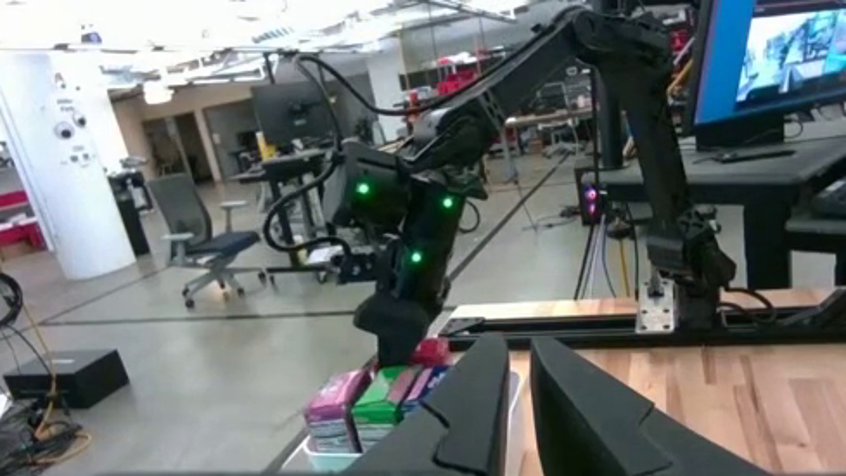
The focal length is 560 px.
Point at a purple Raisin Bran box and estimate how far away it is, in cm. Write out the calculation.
Position in the image: (329, 421)
Endpoints: (329, 451), (339, 374)
Apparent size = √((339 − 329)² + (451 − 374)²) = 78 px
Real size ≈ 6.8 cm
Distance = focal length × real size ÷ apparent size = 560 × 6.8 ÷ 78 = 48.8 cm
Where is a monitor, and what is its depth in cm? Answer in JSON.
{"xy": [817, 9], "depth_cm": 83.7}
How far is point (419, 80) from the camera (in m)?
4.883
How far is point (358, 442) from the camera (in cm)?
49.3
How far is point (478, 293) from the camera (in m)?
2.623
